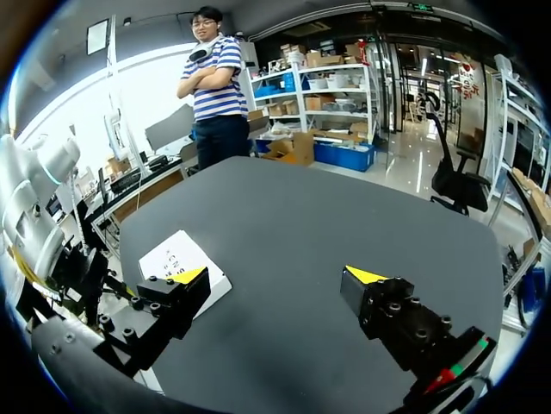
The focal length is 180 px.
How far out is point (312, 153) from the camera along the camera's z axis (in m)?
2.503

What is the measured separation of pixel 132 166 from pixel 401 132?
522.7 cm

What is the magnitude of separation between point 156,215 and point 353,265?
2.115 feet

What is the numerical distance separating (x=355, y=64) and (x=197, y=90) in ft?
6.751

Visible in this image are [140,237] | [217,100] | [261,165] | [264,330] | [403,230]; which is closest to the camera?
[264,330]

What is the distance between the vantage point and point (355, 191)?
47.0cm

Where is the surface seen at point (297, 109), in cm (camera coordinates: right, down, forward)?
(33.9, -170.6, 280.9)

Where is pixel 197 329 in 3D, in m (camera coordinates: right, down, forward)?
(-0.130, 0.198, 0.224)

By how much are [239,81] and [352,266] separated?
3.942 metres

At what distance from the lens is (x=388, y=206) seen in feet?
1.288

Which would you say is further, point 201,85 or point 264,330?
point 201,85

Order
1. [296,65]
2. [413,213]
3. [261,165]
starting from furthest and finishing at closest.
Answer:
1. [296,65]
2. [261,165]
3. [413,213]

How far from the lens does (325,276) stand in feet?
0.930

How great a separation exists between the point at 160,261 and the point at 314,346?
318 millimetres

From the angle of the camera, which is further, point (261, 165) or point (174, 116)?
point (174, 116)

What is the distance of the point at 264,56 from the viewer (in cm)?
300.7

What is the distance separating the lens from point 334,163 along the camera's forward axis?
2359 millimetres

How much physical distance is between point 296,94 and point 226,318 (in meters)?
3.196

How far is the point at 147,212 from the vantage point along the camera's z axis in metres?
0.595

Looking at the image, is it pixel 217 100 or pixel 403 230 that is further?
pixel 217 100

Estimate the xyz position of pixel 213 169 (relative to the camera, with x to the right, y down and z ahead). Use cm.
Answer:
(-30.9, -18.5, 82.8)

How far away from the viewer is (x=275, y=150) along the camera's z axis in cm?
238.8

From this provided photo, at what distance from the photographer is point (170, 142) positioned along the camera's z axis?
244.4 cm
